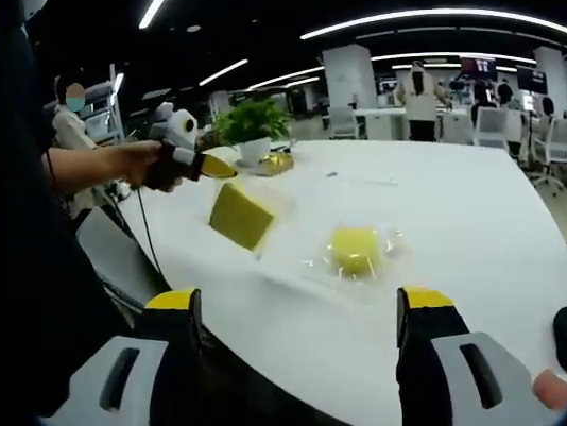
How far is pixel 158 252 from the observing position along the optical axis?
490 millimetres

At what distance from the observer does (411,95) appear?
6.757 ft

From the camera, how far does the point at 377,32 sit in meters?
3.509

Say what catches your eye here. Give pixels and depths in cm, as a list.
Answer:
- flat yellow silicone block [241, 217]: 30.3 cm
- potted plant [248, 129]: 92.4 cm
- round yellow silicone block [355, 250]: 31.7 cm
- gold packet [272, 162]: 84.5 cm
- white table [466, 207]: 38.0 cm

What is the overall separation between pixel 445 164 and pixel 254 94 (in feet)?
18.092

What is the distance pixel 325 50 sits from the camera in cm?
444.0

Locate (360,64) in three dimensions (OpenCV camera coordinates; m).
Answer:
(1.798, -3.519, 4.259)

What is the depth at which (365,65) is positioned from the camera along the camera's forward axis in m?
4.388

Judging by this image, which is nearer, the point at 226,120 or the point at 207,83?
the point at 226,120

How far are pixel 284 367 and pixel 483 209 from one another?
49.5 cm

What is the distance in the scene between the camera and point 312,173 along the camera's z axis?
0.789 metres

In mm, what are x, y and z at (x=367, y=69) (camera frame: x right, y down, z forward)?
(2067, -3542, 4463)

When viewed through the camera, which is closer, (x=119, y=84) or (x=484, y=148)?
(x=484, y=148)

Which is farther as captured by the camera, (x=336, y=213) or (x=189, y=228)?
(x=189, y=228)

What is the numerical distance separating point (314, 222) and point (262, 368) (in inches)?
12.96

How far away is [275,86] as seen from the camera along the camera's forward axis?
5.107 metres

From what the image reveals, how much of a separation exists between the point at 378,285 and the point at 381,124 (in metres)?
3.173

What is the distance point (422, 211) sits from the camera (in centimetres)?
42.0
